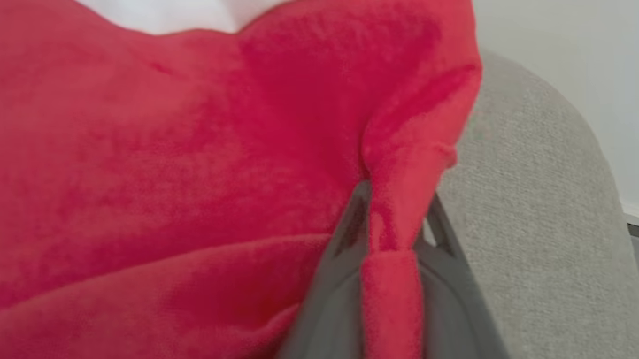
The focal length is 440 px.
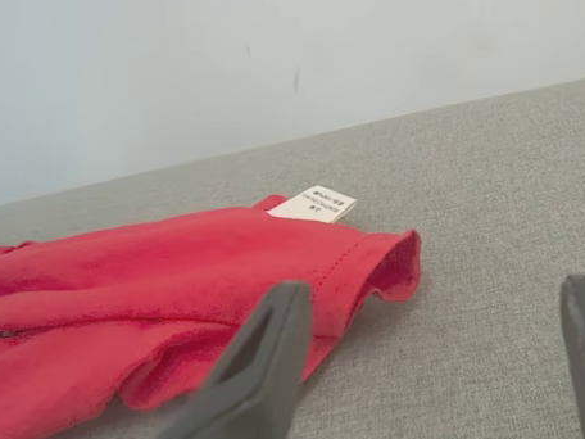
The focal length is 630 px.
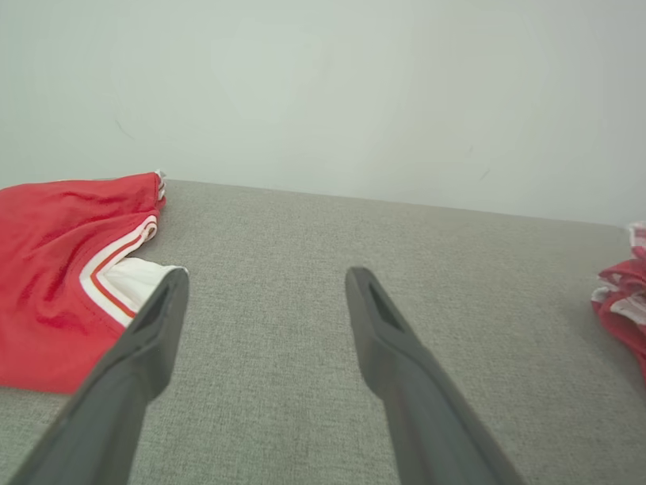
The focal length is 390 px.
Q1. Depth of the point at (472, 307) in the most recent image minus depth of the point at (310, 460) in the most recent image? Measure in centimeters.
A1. The point at (472, 307) in the most recent image sits deeper in the scene than the point at (310, 460) in the most recent image, by 11.5cm.

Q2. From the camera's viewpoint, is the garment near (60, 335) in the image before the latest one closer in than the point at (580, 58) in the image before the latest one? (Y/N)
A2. Y

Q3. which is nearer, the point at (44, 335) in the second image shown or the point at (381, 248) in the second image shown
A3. Comparing how far the point at (44, 335) in the second image shown and the point at (381, 248) in the second image shown are from the camera, the nearer is the point at (381, 248) in the second image shown.

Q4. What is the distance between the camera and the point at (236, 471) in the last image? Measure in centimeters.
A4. From the lens, the point at (236, 471) in the last image is about 17.7cm away.

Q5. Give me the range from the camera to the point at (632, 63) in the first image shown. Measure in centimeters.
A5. The point at (632, 63) in the first image shown appears at a camera distance of 35.5cm.

